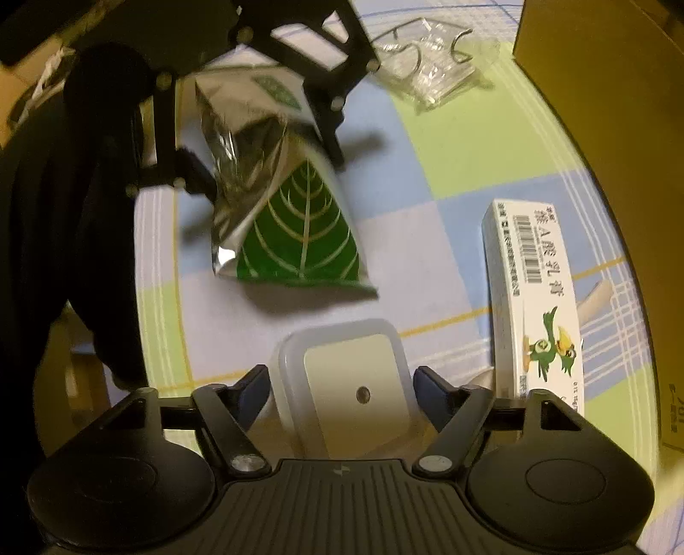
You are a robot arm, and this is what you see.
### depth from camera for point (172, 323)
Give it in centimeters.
Around 17.7 cm

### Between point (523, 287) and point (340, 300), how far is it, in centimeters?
Around 8.9 cm

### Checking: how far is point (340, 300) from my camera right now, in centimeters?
Around 16.4 cm

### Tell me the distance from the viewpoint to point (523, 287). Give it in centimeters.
Around 12.0 cm

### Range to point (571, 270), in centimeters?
Around 14.7 cm

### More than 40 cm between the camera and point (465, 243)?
No

